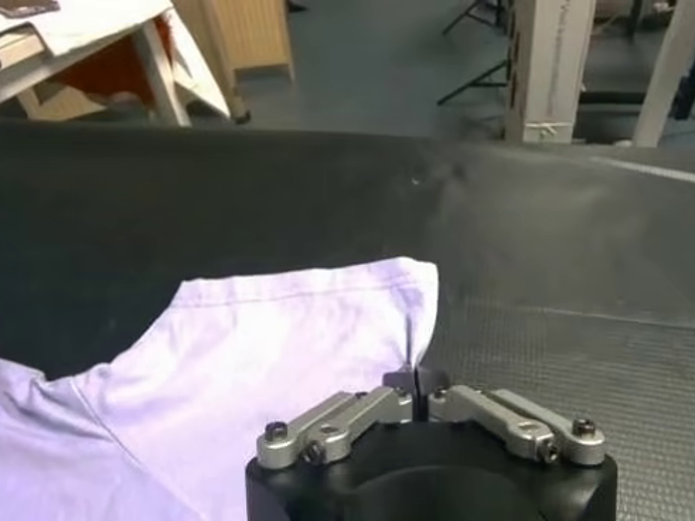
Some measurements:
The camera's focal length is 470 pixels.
Depth of the point at 510,232 from the viewer?
0.29 meters

Estimate the distance that separates the point at 354,31 and the point at 510,232.
3.11 meters

From the camera, how far is the point at 425,78?
2.40 meters

